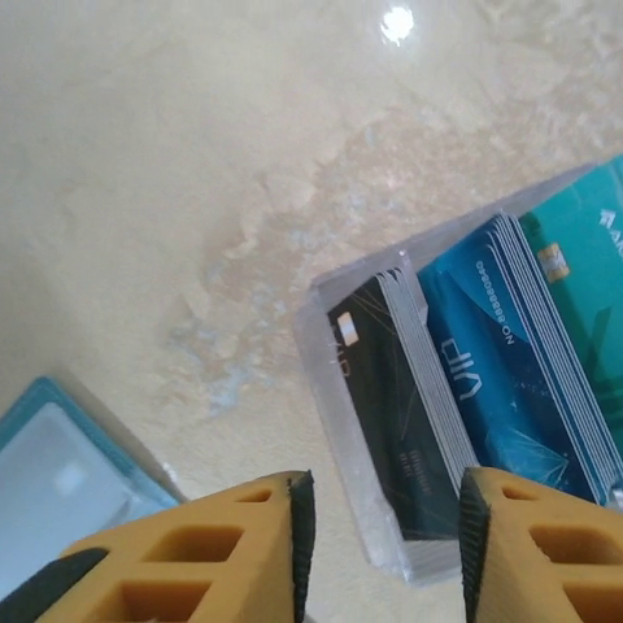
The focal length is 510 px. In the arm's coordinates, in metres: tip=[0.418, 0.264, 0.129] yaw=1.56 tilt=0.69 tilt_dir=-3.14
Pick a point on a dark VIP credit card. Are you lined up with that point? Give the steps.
Dark VIP credit card: pixel (410, 467)
Where the gripper would land if lowered straight down: (392, 463)
Gap right in the image ≈ 0.006 m
Gap up in the image ≈ -0.001 m
Image right, in the arm's axes = (cos(yaw), sin(yaw)) = (cos(1.56), sin(1.56)) = (0.011, 1.000)
Image up, in the arm's axes = (-sin(yaw), cos(yaw)) = (-1.000, 0.011)
Move = gap right · image right + gap up · image up = 0.006 · (0.011, 1.000) + (-0.001) · (-1.000, 0.011) = (0.001, 0.006) m
Target = tip + move = (0.418, 0.264) + (0.001, 0.006) = (0.419, 0.270) m
Length of the move = √(0.001² + 0.006²) = 0.006 m
Lined up (within 0.02 m)? 0.006 < 0.02, so yes
